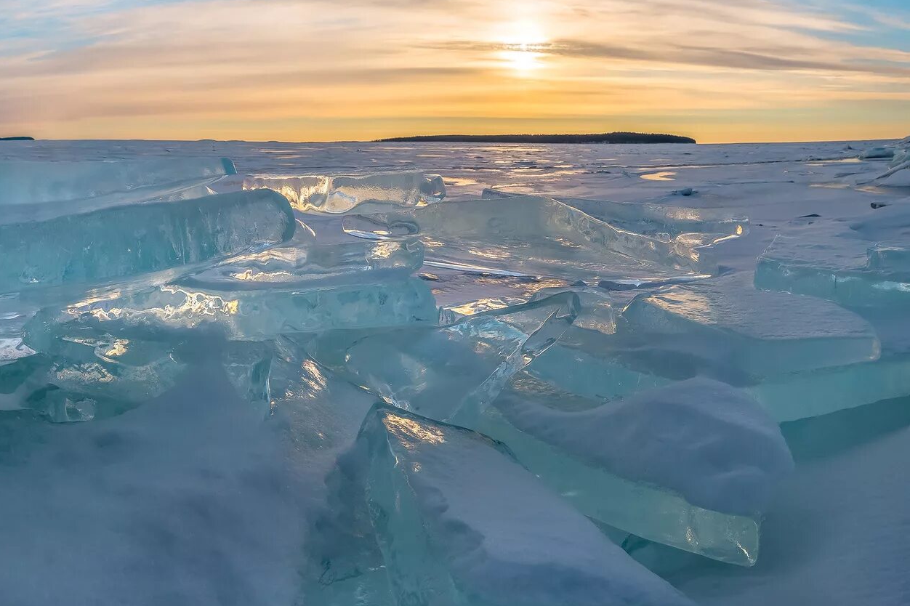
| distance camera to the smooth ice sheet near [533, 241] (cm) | 365 |
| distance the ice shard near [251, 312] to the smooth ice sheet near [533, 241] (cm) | 171 |
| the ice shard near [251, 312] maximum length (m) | 0.77 |
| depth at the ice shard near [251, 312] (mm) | 2140 |
